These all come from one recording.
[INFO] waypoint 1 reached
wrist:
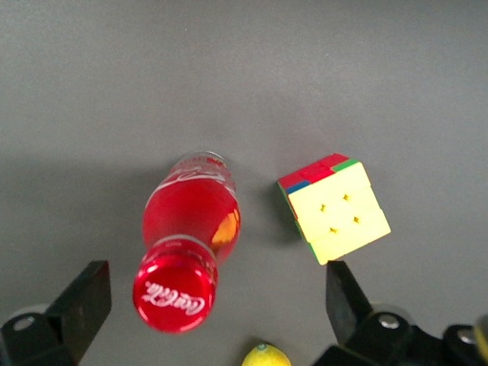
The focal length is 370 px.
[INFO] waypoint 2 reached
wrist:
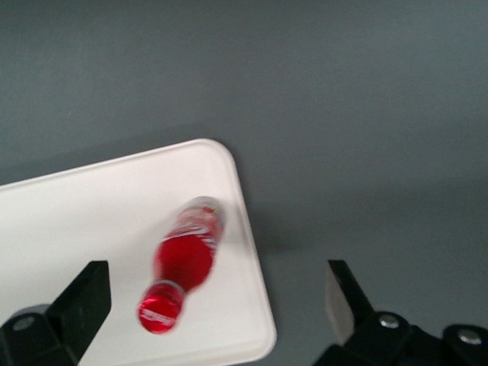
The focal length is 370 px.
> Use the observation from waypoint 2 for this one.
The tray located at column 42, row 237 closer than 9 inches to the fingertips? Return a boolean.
False
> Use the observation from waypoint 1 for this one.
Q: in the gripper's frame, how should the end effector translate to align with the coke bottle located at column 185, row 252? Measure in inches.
0.3 inches to the left and 0.7 inches up
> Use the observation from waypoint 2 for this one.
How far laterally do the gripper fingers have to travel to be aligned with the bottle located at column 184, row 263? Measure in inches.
1.2 inches to the left
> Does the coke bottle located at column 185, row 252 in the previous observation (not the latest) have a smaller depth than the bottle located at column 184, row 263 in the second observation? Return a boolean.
True
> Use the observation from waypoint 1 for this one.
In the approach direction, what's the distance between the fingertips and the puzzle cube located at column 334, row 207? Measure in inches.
3.9 inches
